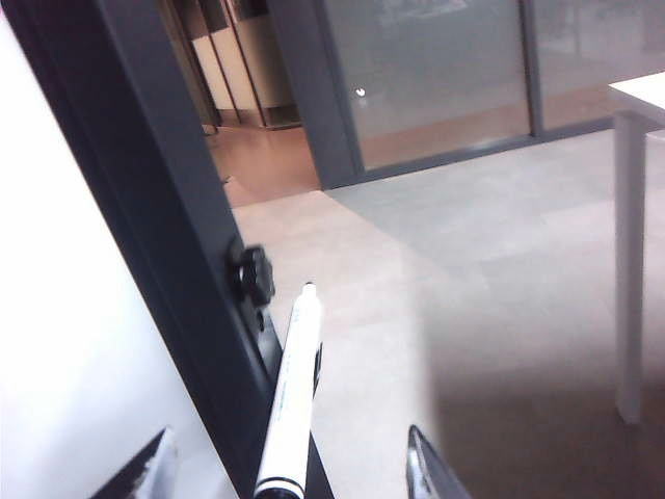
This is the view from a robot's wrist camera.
- If this photo were turned upside down, which would then appear higher in it: the black knob at pixel (254,274) or the marker pen at pixel (296,353)? Format: JSON
- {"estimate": "the marker pen"}
- Sorting by position in the frame with the highest in the image listed first, which of the marker pen at pixel (296,353) or the black knob at pixel (254,274) comes first? Format: JSON
- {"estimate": "the black knob"}
